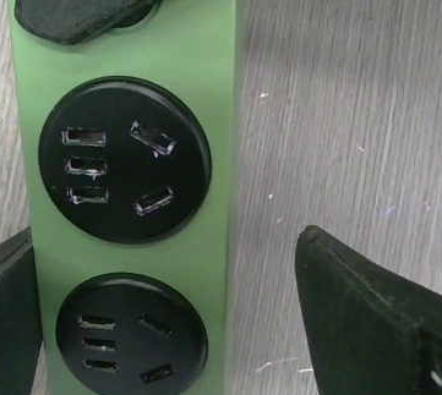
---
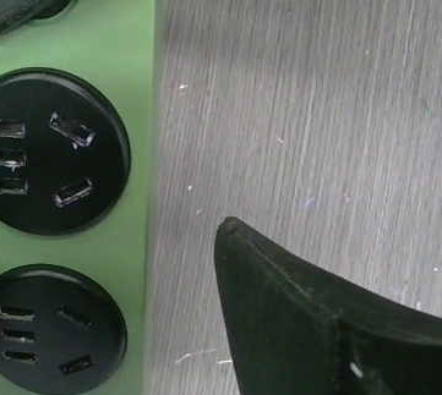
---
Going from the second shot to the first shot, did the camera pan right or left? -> left
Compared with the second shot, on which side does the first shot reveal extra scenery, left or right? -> left
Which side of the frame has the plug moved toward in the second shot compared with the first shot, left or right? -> left
